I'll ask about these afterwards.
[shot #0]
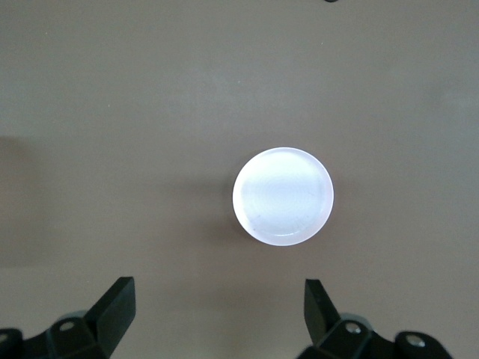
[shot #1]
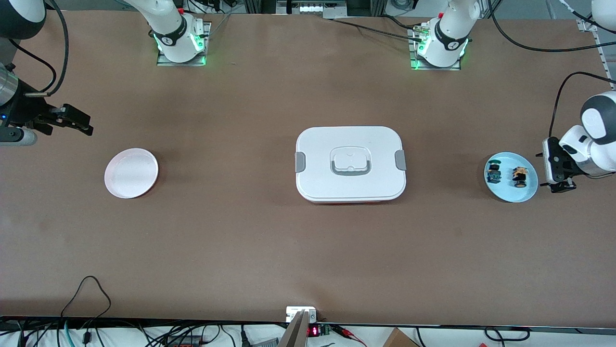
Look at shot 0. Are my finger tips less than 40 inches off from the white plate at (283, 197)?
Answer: Yes
